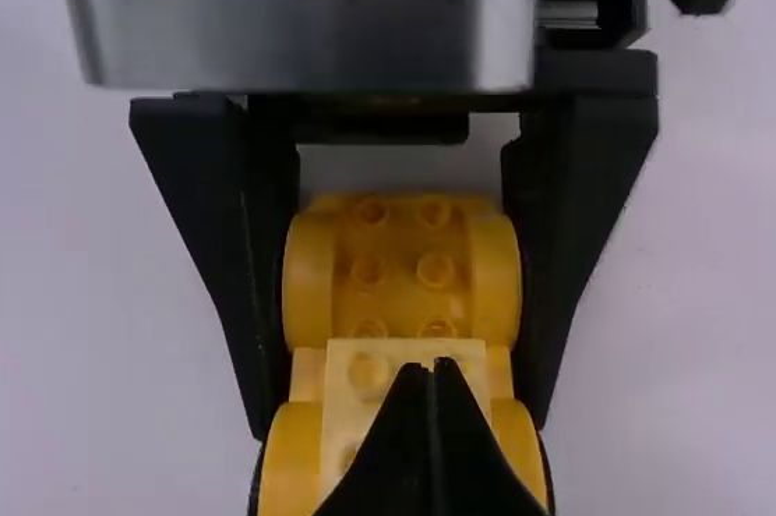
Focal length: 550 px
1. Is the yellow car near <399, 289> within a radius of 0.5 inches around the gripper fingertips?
no
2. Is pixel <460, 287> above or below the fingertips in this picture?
above
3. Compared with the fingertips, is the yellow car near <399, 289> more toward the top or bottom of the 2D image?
top
